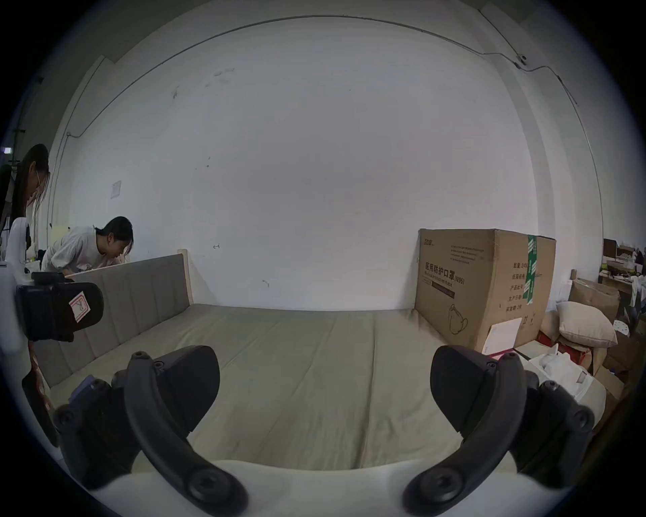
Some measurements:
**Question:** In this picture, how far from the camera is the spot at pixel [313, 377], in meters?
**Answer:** 0.537

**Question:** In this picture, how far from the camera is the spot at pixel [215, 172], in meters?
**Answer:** 1.040

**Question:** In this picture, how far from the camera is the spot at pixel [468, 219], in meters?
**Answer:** 1.031

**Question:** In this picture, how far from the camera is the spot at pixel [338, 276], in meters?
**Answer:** 1.105

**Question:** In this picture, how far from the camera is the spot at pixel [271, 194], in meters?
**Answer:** 1.054

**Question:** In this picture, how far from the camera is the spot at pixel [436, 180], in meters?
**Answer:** 1.006

